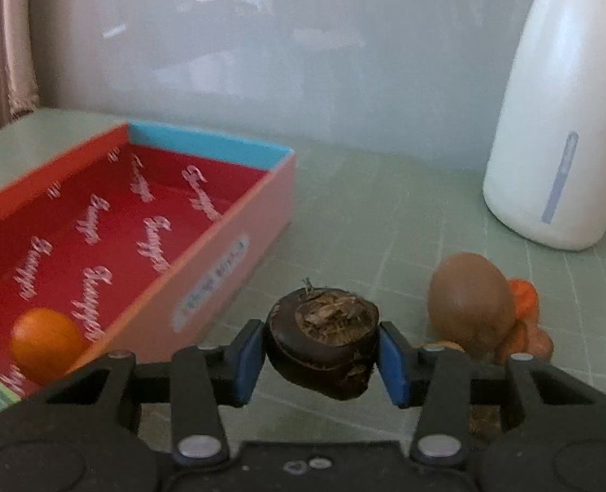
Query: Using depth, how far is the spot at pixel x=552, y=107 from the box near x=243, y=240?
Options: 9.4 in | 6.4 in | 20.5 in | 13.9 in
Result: 9.4 in
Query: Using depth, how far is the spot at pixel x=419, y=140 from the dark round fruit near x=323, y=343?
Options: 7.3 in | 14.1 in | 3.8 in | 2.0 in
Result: 14.1 in
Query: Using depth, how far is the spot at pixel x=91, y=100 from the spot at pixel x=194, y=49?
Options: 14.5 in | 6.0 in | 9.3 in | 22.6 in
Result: 9.3 in
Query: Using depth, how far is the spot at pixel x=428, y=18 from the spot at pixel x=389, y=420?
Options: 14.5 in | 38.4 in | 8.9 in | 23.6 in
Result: 14.5 in
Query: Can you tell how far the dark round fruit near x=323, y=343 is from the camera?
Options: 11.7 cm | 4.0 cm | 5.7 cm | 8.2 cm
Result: 11.7 cm
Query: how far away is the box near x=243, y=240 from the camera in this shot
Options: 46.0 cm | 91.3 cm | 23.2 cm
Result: 23.2 cm
